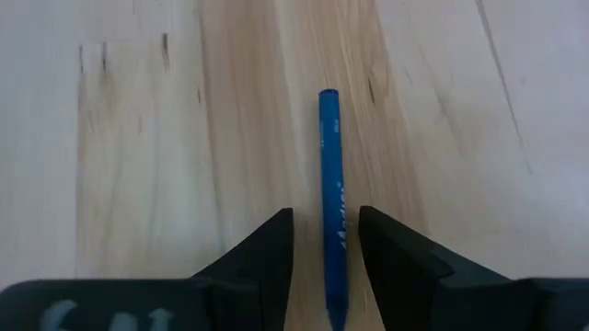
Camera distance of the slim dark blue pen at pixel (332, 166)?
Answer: 10.3 centimeters
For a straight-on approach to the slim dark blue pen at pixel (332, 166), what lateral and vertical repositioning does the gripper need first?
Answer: 0.2 centimeters to the right / 2.1 centimeters up
